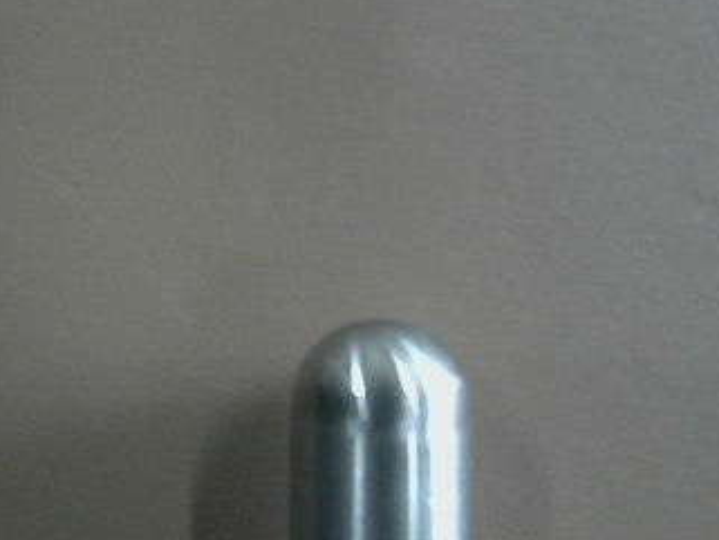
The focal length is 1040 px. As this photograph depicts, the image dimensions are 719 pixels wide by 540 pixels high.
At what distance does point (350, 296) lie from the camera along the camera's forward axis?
0.160 meters

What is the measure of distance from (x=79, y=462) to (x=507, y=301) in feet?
0.227

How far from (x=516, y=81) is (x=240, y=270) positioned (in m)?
0.051

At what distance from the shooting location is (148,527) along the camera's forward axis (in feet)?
0.523

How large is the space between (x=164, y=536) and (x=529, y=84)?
0.088 m

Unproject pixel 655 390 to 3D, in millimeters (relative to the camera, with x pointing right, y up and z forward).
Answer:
(45, -18, 163)

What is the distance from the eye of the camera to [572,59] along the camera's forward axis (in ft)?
0.529

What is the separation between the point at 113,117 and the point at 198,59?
0.016 metres

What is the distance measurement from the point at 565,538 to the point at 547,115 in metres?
0.064

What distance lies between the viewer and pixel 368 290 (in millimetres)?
160

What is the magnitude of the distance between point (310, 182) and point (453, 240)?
0.024 m

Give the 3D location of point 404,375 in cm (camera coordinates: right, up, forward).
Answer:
(0.6, -1.5, 14.8)

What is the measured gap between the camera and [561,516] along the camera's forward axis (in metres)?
0.163

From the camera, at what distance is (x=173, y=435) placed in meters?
0.159

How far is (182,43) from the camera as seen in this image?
0.158 meters

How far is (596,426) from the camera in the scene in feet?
0.534

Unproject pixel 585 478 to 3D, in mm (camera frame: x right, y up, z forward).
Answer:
(34, -31, 163)

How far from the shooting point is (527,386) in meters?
0.162
